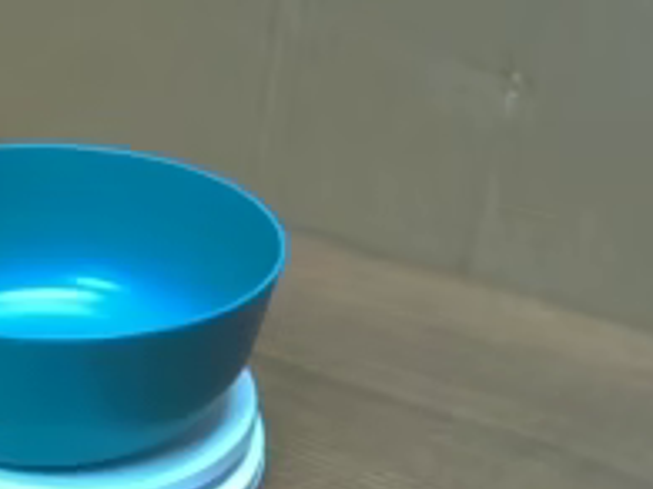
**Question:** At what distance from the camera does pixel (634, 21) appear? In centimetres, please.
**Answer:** Estimated at 58.2 centimetres.

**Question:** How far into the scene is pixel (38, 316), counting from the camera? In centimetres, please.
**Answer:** Its depth is about 44.5 centimetres.

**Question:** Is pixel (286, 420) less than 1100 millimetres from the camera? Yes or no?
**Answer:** Yes

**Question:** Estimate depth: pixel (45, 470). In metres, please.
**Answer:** 0.355 metres from the camera.

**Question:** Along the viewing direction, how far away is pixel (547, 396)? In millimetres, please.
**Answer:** Depth: 537 millimetres.

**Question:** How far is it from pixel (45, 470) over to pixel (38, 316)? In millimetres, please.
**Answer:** Just about 104 millimetres.

